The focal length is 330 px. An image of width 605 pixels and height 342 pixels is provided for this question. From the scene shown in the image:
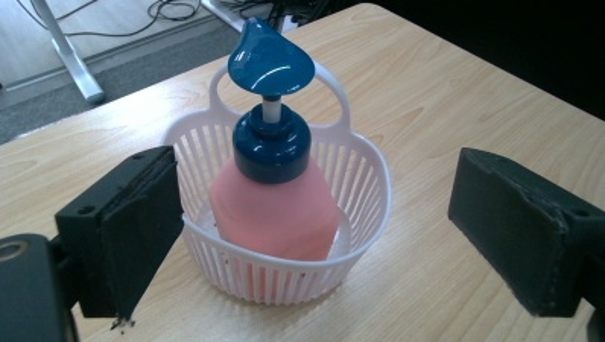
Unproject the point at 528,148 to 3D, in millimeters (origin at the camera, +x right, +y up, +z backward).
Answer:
(234, 24, -345)

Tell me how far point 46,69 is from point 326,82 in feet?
5.509

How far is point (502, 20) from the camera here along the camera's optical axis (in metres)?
0.946

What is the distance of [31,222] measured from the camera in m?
0.260

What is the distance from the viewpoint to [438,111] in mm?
371

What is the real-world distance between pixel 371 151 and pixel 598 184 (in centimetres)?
26.9

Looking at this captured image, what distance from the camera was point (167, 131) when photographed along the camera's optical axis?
0.672ft

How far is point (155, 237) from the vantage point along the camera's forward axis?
84mm

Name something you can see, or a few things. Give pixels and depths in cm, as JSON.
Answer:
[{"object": "white slatted basket", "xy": [277, 278], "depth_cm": 17.7}, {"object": "pink bottle", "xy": [272, 210], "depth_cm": 16.3}, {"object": "blue pump", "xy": [271, 67], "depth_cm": 12.0}]

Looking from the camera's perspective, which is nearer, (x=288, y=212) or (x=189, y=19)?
(x=288, y=212)

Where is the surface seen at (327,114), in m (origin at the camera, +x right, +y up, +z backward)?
(0.027, 0.061, -0.360)

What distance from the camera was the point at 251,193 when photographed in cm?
16.0

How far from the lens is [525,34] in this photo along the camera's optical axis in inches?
35.67

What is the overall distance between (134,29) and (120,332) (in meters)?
1.757

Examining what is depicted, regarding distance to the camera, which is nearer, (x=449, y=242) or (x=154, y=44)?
(x=449, y=242)

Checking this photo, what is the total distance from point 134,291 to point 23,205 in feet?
0.901

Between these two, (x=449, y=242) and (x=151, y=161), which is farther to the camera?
(x=449, y=242)

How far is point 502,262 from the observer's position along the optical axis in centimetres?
8.2
